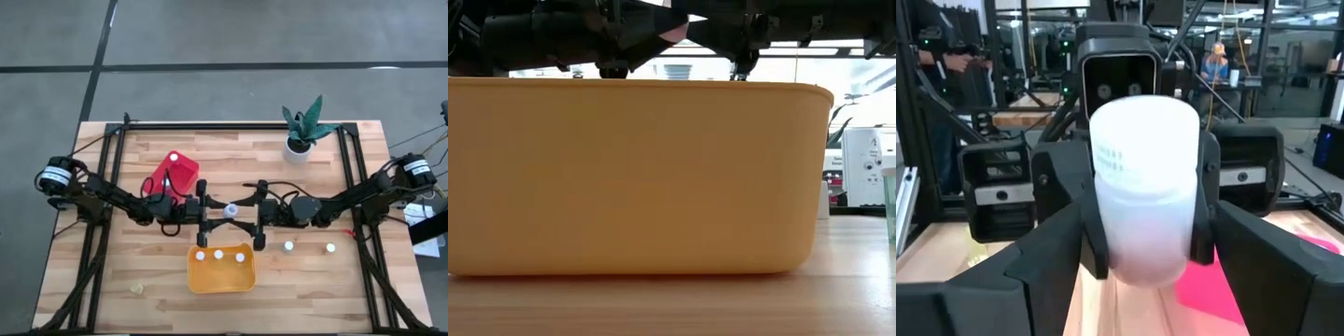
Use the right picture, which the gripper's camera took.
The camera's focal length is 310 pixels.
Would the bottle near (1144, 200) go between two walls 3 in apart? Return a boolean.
true

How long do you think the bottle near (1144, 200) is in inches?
~2.5 in

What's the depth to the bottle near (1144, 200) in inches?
~3.4 in

